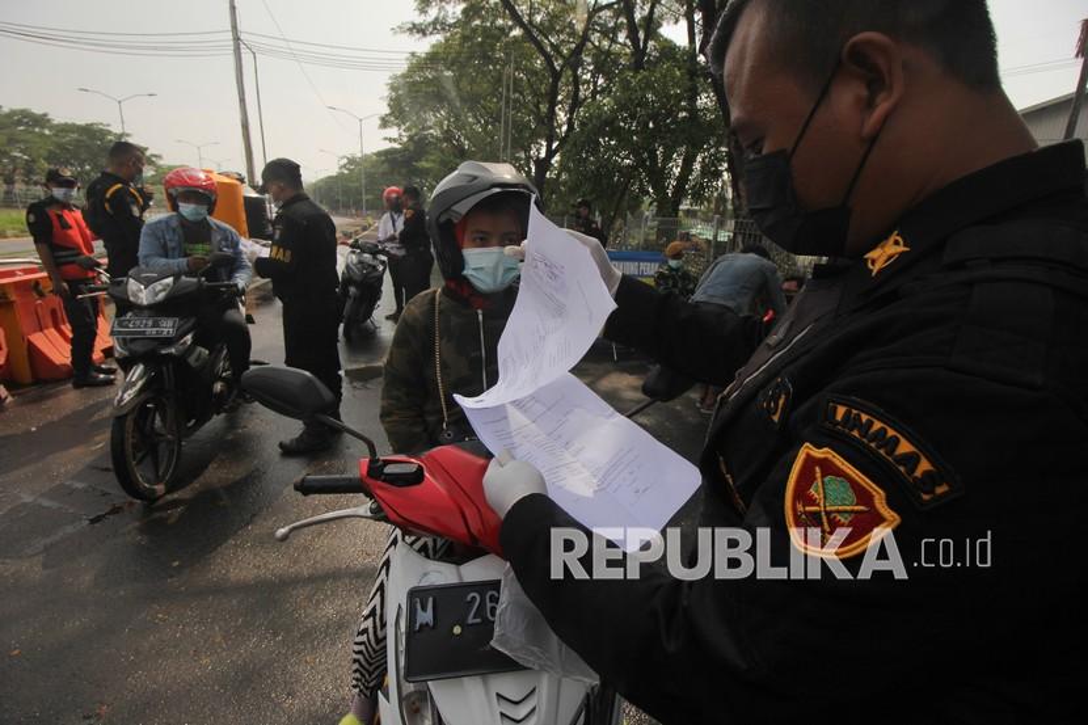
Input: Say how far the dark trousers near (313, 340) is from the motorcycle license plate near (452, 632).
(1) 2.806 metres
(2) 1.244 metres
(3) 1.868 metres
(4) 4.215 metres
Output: (1) 2.806 metres
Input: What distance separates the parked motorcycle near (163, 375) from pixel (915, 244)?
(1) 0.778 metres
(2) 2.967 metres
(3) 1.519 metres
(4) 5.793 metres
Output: (2) 2.967 metres
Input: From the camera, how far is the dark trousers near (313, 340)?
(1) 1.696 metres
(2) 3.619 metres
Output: (2) 3.619 metres
